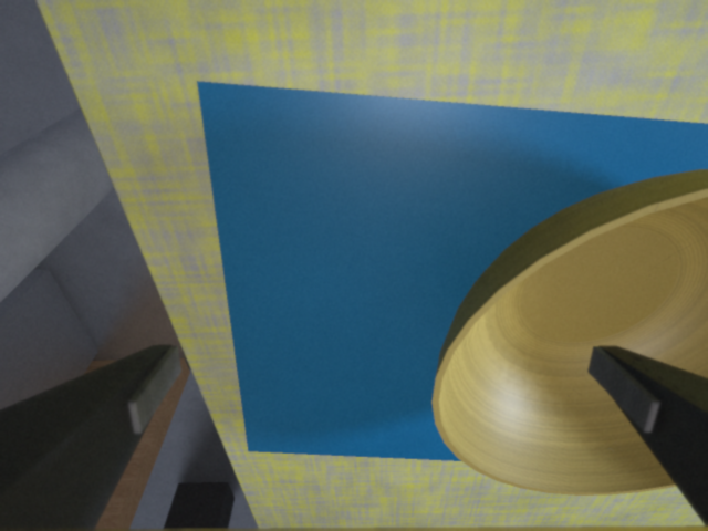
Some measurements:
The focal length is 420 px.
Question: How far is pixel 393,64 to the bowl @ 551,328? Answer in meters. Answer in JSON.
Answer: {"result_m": 0.174}

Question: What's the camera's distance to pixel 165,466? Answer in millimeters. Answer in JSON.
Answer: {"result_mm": 2027}

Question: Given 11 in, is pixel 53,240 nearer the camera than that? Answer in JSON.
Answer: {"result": false}

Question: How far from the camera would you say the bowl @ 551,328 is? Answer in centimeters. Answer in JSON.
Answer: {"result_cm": 24.8}

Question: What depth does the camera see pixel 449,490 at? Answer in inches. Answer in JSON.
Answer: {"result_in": 14.9}

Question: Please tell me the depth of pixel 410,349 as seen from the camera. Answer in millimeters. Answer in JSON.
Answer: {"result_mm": 266}

